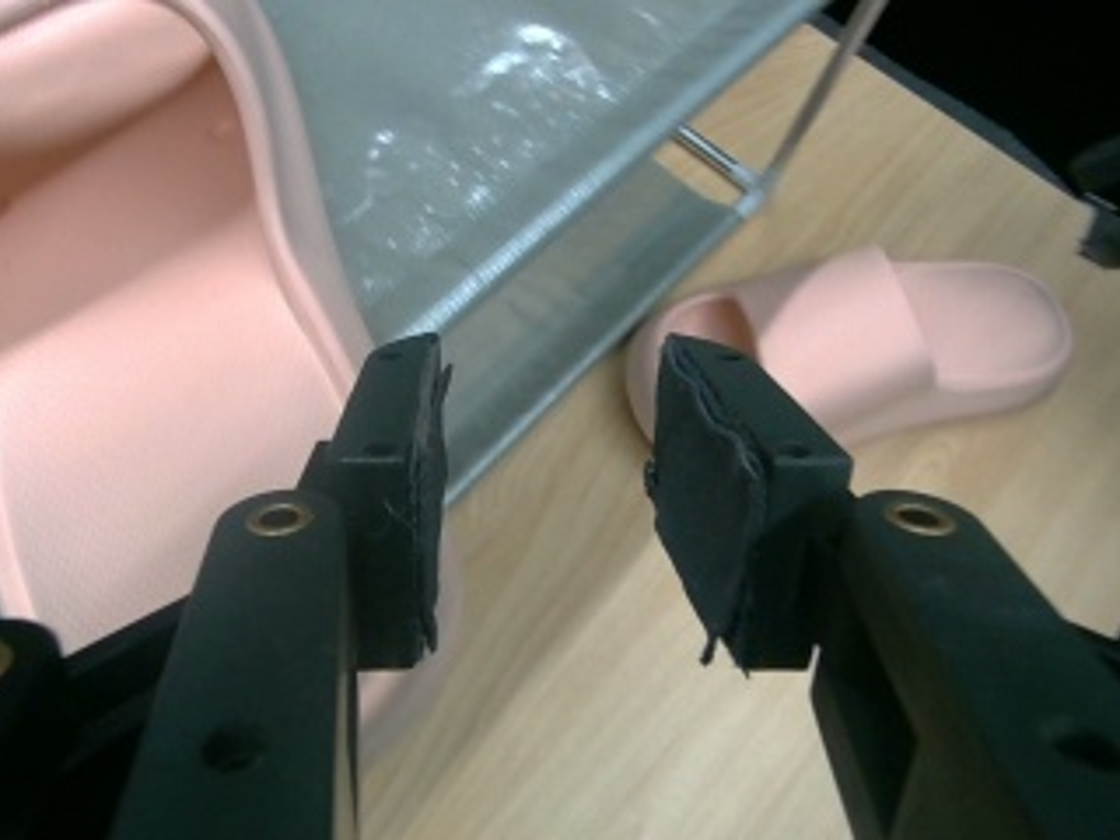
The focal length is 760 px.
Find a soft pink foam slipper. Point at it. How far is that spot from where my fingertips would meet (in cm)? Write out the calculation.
Where the fingertips would meet: pixel (534, 387), depth ≈ 10.8 cm
Soft pink foam slipper: pixel (904, 344), depth ≈ 34.6 cm
Forward = object depth − fingertip depth = 34.6 − 10.8 = 23.8 cm
Right of the fingertips ≈ 18.0 cm
Down from the fingertips ≈ -3.0 cm
Straight-line distance = √(forward² + right² + down²) = √(23.8² + 18.0² + (-3.0)²) = 30.0 cm
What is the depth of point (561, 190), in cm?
23.0
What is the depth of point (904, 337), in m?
0.346
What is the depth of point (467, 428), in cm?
40.0
